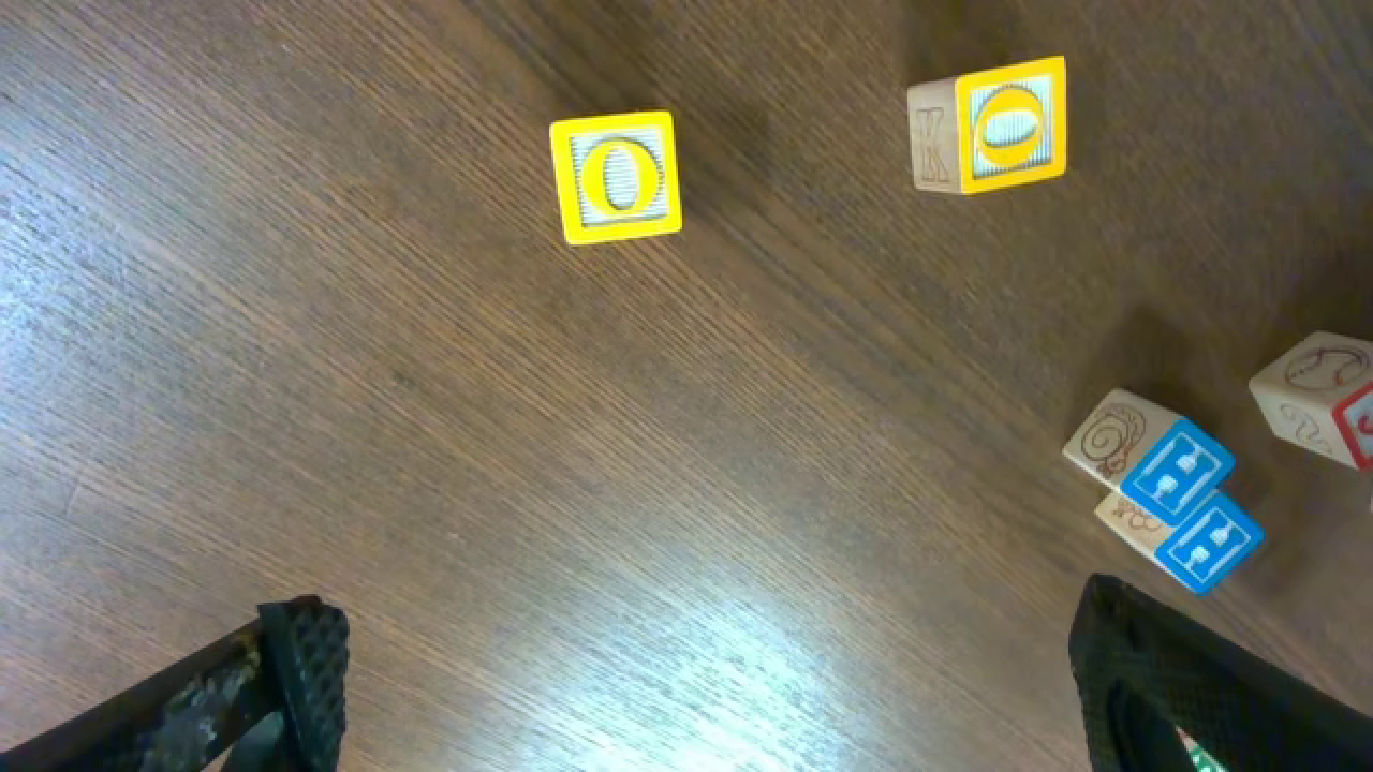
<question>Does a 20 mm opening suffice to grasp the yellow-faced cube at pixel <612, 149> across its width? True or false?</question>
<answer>False.</answer>
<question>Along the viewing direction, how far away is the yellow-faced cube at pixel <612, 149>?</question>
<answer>0.173 m.</answer>
